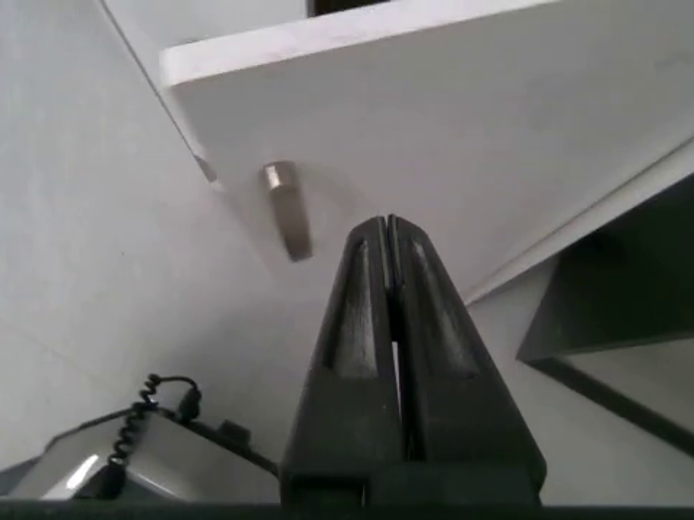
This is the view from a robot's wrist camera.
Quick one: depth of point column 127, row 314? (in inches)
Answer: 38.9
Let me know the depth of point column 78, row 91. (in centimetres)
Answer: 115.1
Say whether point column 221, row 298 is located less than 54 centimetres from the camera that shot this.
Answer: No
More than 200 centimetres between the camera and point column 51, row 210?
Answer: No
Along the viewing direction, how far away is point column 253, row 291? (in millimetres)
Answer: 989
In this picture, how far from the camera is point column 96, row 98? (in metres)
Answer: 1.144
